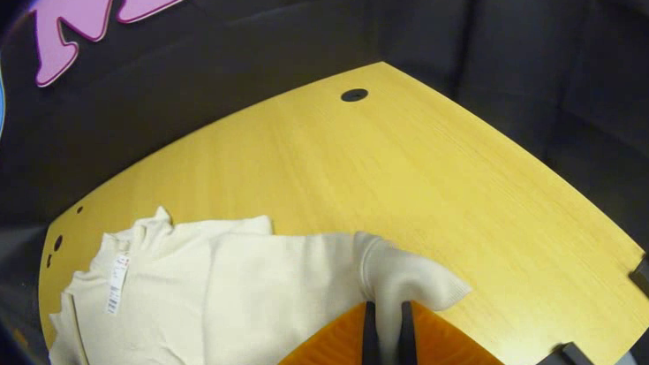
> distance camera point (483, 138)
Approx. 359 millimetres
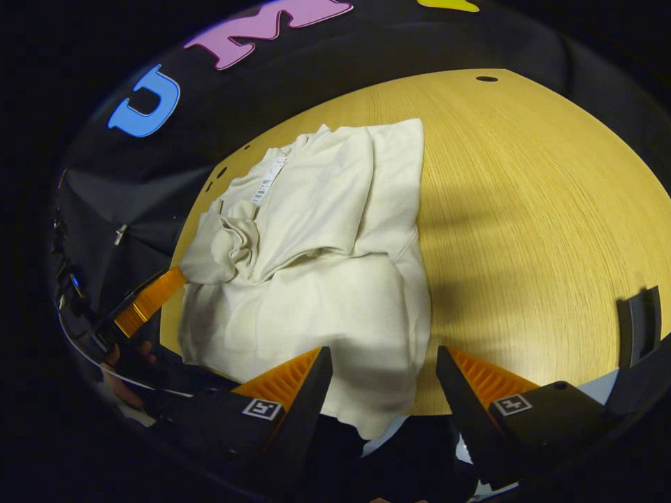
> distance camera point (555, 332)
Approx. 99 millimetres
